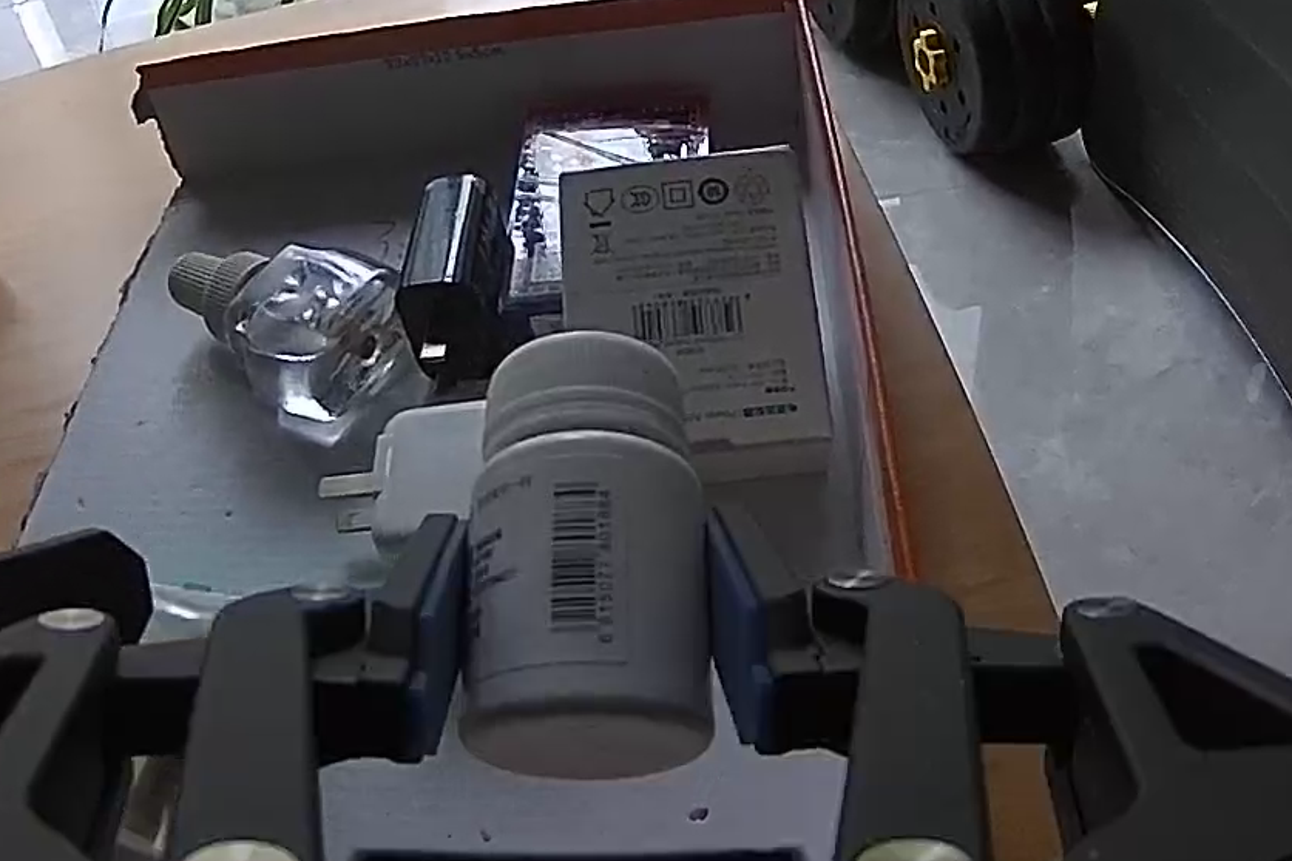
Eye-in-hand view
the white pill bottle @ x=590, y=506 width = 25 mm
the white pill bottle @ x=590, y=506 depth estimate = 121 mm
